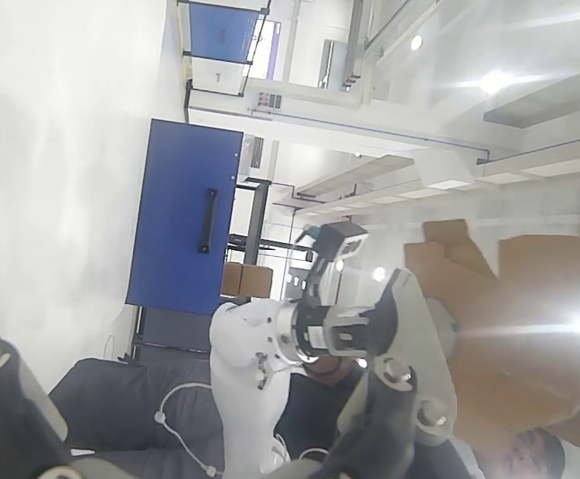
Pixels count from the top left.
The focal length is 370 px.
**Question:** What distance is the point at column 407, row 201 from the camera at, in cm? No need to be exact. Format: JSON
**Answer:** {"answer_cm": 723}

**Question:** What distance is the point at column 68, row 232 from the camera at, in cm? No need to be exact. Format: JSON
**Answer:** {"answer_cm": 32}

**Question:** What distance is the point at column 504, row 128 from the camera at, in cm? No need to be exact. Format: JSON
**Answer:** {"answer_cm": 575}

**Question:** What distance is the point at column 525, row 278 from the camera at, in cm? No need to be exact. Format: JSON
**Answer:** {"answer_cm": 33}

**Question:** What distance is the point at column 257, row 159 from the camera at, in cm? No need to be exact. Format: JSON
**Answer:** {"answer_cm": 723}

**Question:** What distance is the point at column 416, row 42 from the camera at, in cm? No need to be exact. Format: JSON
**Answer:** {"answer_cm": 606}

